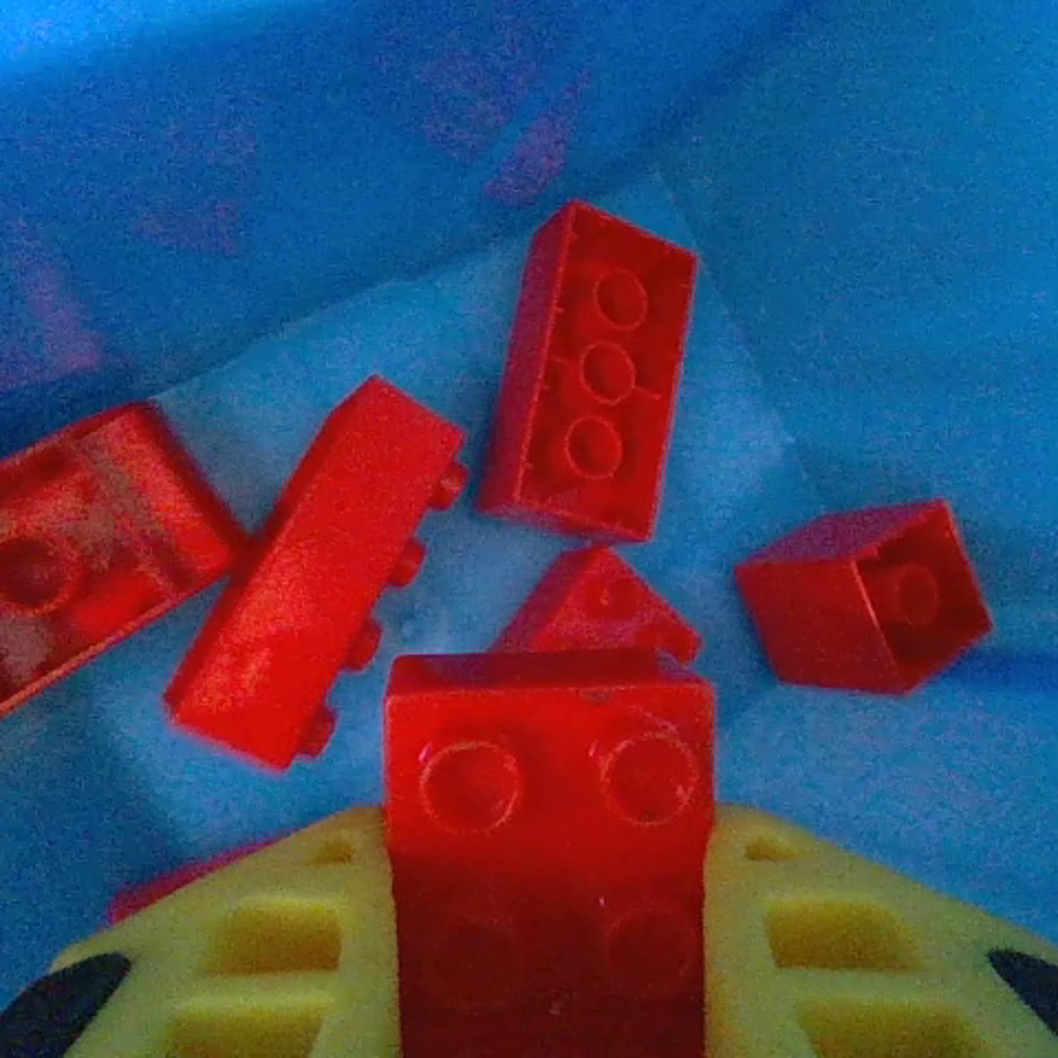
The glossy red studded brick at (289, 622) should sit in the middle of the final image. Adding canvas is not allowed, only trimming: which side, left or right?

Right.

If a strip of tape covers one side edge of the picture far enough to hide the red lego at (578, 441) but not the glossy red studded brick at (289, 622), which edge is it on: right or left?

Right.

